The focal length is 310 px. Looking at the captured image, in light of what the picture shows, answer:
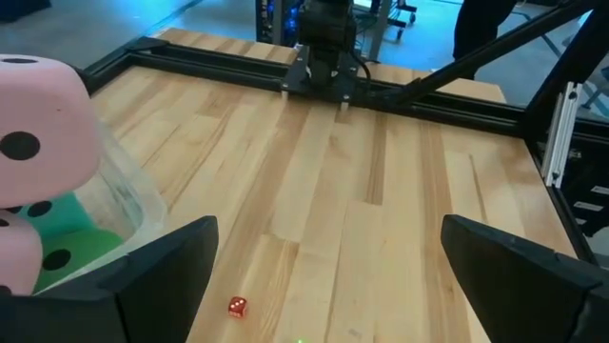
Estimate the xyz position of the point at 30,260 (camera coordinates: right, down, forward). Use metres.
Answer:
(-0.159, 0.050, 0.177)

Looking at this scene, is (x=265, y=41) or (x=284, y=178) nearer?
(x=284, y=178)

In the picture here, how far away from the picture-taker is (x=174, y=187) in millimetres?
386

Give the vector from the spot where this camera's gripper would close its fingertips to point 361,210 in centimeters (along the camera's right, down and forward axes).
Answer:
(5.7, 2.5, 27.1)

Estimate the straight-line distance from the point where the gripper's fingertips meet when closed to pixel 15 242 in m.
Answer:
0.19

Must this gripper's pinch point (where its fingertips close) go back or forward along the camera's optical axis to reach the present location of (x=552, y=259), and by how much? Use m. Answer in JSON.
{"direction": "back", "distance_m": 0.038}

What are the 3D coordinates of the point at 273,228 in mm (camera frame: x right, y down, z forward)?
(-38, 61, 354)

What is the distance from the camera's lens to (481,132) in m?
0.52

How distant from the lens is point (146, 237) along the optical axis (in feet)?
0.55

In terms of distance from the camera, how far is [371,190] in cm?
40.5

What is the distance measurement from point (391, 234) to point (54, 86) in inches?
12.92

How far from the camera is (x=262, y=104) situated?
52.6cm

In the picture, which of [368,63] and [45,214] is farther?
[368,63]

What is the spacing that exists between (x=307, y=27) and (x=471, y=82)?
14.64 inches

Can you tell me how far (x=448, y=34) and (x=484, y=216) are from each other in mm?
3238

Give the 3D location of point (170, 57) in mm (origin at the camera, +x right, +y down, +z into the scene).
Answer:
(-265, -229, 600)

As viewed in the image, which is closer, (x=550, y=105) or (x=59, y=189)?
(x=59, y=189)

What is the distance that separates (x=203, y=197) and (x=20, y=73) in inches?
8.99

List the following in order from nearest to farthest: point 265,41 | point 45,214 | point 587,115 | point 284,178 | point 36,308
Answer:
point 36,308 < point 45,214 < point 284,178 < point 587,115 < point 265,41

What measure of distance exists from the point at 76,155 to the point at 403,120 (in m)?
0.46

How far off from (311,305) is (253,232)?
102 millimetres

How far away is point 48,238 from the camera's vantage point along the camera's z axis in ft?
0.79

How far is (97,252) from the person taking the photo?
8.97 inches

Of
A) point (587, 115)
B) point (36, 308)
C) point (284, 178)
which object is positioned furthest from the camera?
point (587, 115)

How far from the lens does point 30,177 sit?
0.596 feet

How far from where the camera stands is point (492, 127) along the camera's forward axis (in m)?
0.51

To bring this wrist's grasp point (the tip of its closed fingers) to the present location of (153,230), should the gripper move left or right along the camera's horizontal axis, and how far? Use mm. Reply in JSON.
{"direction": "left", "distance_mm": 95}
